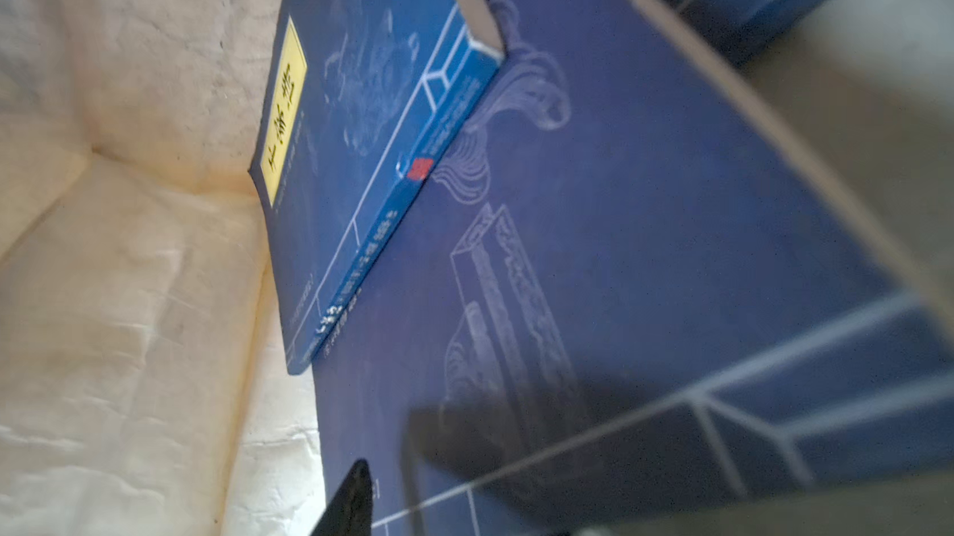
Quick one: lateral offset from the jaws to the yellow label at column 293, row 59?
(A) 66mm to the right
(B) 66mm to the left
B
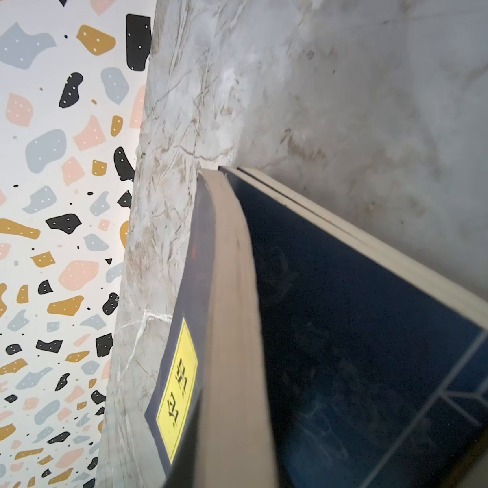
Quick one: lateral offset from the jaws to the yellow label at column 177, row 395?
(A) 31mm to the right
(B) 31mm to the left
B
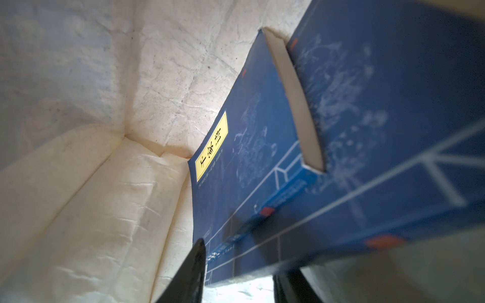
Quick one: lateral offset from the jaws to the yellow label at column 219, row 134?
18mm to the left
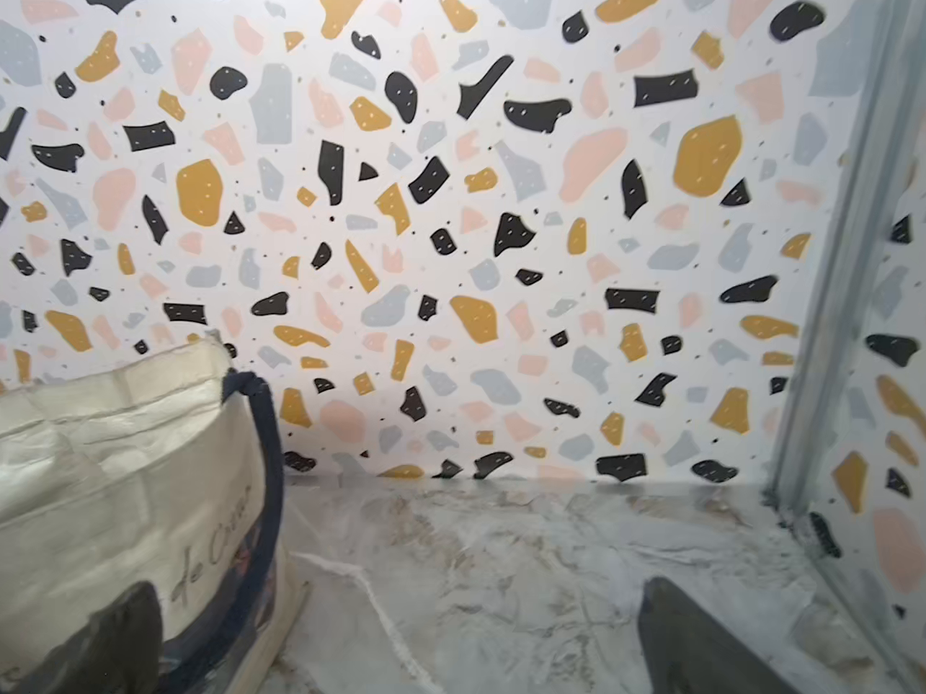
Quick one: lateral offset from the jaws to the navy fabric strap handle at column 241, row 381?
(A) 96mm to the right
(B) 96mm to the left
B
